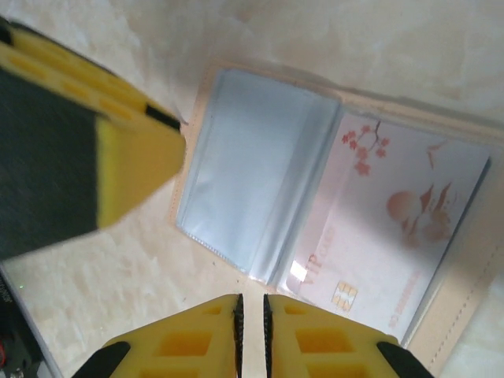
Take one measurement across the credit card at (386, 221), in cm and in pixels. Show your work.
Real size ≈ 5.5 cm
Endpoints: (315, 197), (449, 243)
Size in the image = √((449 - 315)² + (243 - 197)²) = 142 px
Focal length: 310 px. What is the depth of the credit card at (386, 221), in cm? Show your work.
Depth = focal length × real size / size in the image = 310 × 5.5 / 142 = 12.0 cm
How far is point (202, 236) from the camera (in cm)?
18.2
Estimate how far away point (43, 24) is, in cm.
28.1
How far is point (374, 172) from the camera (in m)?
0.126
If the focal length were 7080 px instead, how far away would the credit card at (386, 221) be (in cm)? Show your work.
Depth = focal length × real size / size in the image = 7080 × 5.5 / 142 = 274.2 cm
